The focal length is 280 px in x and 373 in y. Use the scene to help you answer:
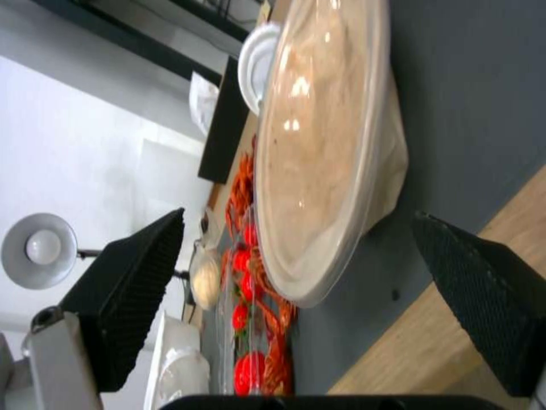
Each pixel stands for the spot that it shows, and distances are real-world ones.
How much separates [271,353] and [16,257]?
608 mm

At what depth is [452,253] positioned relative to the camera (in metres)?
0.093

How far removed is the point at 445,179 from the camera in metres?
0.151

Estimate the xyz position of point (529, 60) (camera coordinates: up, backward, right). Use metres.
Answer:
(0.049, -0.123, 0.115)

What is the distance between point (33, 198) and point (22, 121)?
20.2 cm

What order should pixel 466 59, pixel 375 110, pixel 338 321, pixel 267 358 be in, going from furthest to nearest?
pixel 267 358, pixel 338 321, pixel 466 59, pixel 375 110

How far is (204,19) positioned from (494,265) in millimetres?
1327

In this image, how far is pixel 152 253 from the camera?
0.300 feet

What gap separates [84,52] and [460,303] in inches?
38.06

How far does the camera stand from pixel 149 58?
0.782 meters

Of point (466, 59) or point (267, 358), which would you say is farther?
point (267, 358)

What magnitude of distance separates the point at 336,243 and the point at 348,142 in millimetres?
82

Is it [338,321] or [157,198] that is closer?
[338,321]

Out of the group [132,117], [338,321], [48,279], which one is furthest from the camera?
[132,117]

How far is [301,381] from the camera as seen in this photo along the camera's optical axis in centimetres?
24.1

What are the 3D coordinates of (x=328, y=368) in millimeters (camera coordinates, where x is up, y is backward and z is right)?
(-93, -212, 42)

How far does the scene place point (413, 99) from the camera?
0.183m

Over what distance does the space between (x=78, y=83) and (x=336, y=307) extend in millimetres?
790

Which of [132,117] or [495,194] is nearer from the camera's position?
[495,194]

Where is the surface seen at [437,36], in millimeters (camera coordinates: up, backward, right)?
(82, -174, 104)

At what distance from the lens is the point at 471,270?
85 mm

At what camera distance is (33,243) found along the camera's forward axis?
22.76 inches

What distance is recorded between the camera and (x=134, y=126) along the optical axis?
749 millimetres
